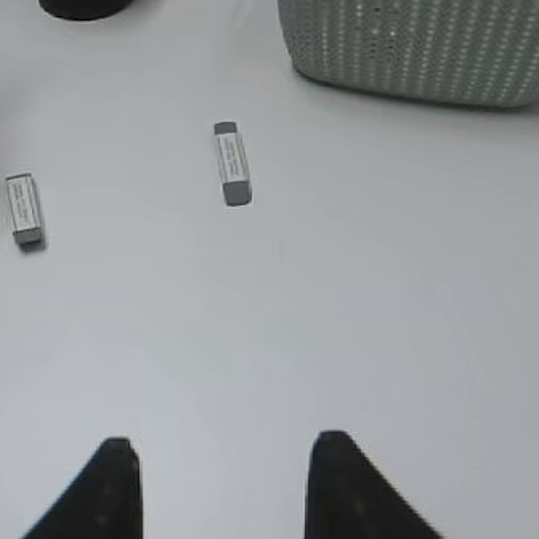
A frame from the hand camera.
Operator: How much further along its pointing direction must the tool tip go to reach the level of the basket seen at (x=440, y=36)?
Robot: Around 37.9 cm forward.
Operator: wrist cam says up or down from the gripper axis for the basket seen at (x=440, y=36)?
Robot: It's up.
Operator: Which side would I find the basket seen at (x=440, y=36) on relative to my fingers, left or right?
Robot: Confirmed: right.
